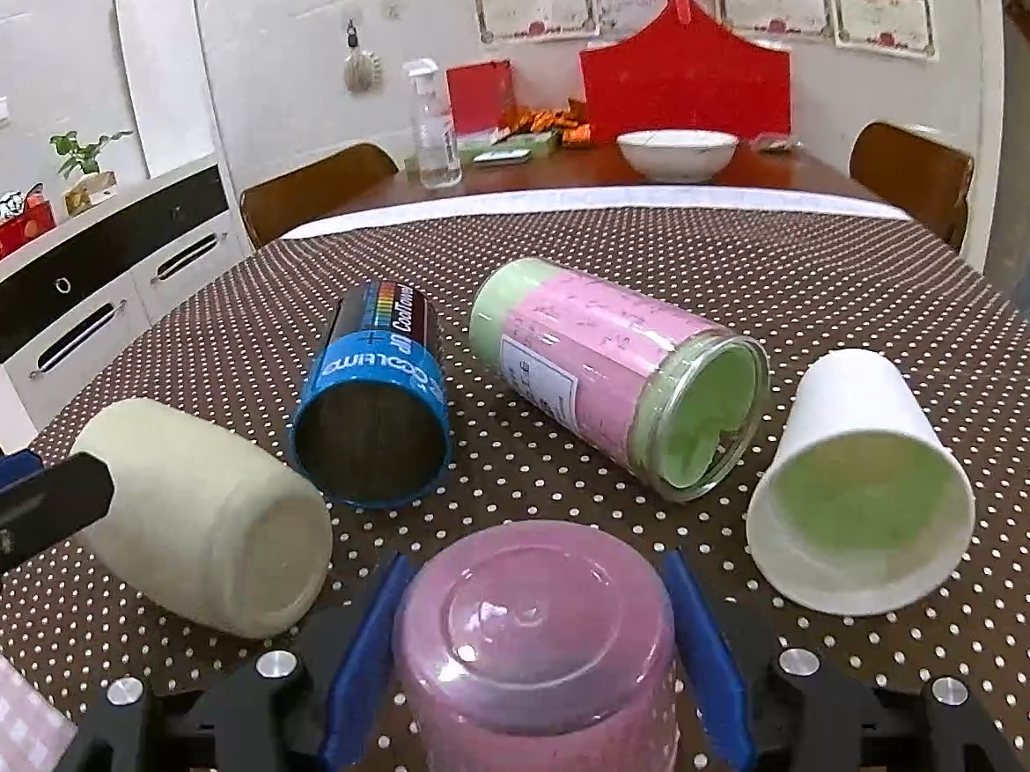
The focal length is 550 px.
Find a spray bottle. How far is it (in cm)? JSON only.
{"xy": [430, 128], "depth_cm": 74.4}
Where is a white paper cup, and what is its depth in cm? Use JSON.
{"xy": [861, 496], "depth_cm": 17.2}
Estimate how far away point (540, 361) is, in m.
0.220
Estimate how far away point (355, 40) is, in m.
1.052
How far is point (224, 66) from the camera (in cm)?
110.4
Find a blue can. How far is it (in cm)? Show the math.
Position in the image: (375, 406)
Endpoints: (299, 394), (445, 394)
Apparent size = 445 - 299 = 146 px
Real size ~ 5.8 cm
Depth = focal length * real size / apparent size = 550 * 5.8 / 146 = 21.8 cm
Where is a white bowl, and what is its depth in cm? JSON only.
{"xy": [677, 151], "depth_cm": 61.1}
